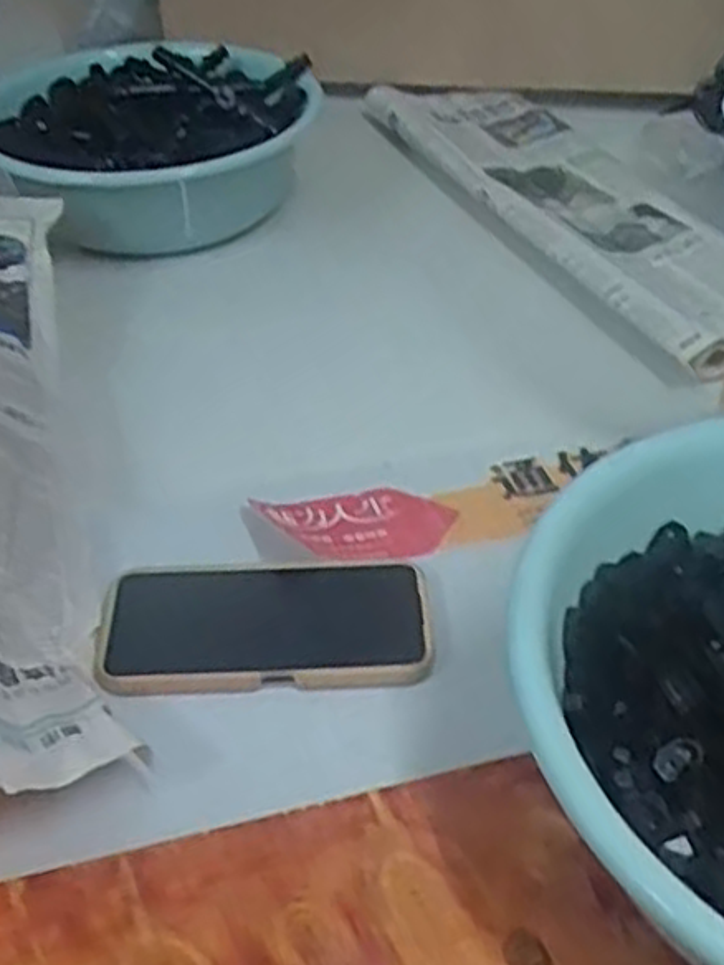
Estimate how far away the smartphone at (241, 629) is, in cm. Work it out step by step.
Edges: (96, 636), (431, 625)
Actual span parallel to the image plane ≈ 17.4 cm
Apparent span = √((431 − 96)² + (636 − 625)²) = 335 px
Focal length ≈ 1060 px
Distance from the camera = focal length × actual span / apparent span = 1060 × 17.4 / 335 = 55.1 cm
